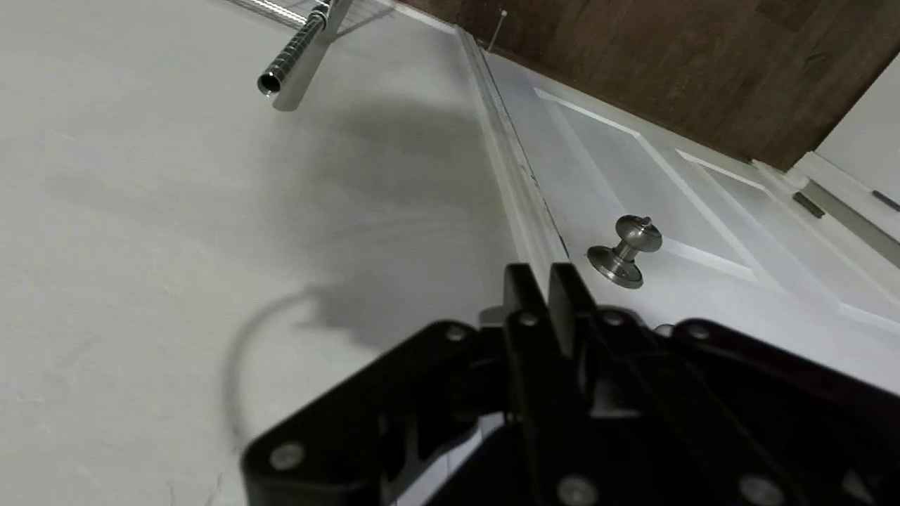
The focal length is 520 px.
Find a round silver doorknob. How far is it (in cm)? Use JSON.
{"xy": [625, 253], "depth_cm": 56.1}
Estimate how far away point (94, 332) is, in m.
0.259
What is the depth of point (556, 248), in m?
0.524
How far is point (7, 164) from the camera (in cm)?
33.0
